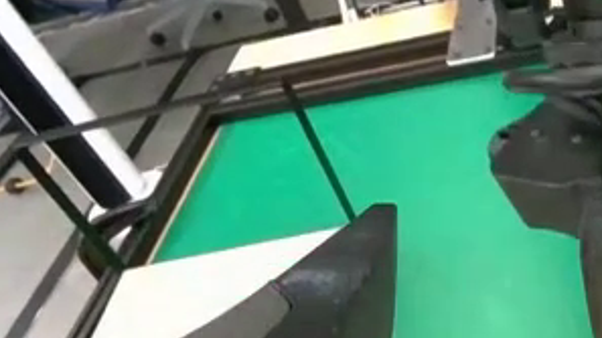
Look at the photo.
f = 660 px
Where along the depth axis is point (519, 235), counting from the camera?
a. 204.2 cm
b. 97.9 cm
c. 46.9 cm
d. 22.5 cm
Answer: c
